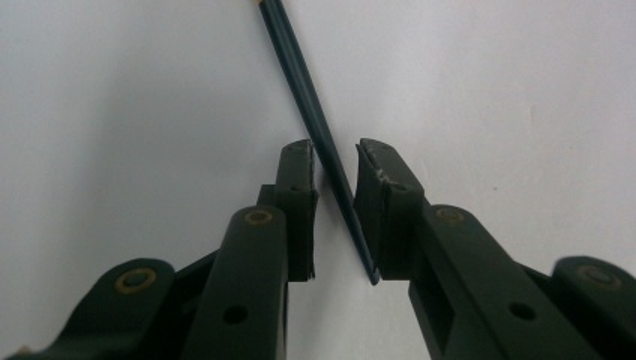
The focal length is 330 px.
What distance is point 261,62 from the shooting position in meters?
0.109

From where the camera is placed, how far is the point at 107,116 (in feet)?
0.357

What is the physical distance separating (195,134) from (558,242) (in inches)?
5.81

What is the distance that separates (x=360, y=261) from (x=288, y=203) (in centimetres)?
6.0

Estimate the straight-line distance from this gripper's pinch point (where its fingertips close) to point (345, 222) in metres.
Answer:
0.014

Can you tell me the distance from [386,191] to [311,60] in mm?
60

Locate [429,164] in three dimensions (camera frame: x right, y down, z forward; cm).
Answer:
(4.2, -0.6, 12.1)

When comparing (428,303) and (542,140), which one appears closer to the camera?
(428,303)

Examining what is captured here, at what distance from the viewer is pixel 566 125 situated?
0.123m

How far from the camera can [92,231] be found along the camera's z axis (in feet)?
0.379

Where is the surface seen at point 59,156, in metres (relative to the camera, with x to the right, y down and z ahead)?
(-0.088, -0.008, 0.110)

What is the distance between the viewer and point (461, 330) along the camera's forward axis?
0.051 m

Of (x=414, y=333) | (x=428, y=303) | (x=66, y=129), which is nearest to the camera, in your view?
(x=428, y=303)

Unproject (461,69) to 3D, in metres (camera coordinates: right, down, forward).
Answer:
(0.051, -0.039, 0.116)

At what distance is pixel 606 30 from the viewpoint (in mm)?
117

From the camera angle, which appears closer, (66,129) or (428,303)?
(428,303)

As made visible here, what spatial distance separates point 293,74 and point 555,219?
0.118m

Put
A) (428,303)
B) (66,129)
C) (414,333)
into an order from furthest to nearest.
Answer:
(414,333)
(66,129)
(428,303)

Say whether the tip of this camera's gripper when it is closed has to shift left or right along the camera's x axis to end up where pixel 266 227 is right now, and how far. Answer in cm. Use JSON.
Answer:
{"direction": "left", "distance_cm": 2.0}

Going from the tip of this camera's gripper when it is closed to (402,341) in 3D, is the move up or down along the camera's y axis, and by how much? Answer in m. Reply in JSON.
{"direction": "down", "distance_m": 0.060}

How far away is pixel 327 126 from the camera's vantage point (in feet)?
0.378

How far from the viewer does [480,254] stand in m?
0.060

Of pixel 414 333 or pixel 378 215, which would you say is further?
pixel 414 333

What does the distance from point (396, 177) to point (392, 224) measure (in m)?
0.011

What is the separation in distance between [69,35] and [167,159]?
0.049 m

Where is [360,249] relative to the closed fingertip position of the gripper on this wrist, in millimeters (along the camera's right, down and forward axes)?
(8, 20, 11)

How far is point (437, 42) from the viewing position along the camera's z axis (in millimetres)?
113
